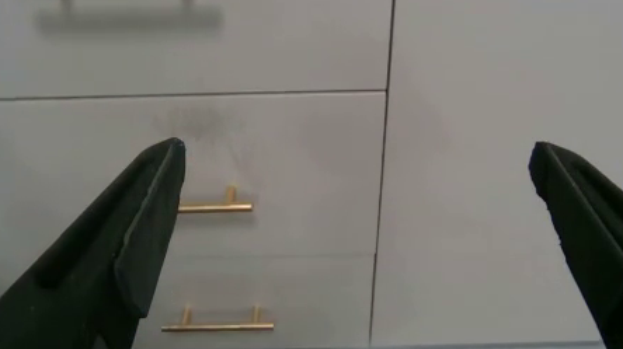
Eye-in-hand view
the surface at [427, 307] distance from the surface at [145, 140] (mm)	429
the surface at [30, 195] distance from viewpoint (mm)	473
camera depth of the surface at [145, 140] (mm)	427
the surface at [403, 216] depth (mm)	501
the surface at [279, 272] z-depth (mm)	561
nearer to lens (the surface at [382, 25] / the surface at [427, 307])	surface at [382, 25]
the surface at [434, 108] depth (mm)	405
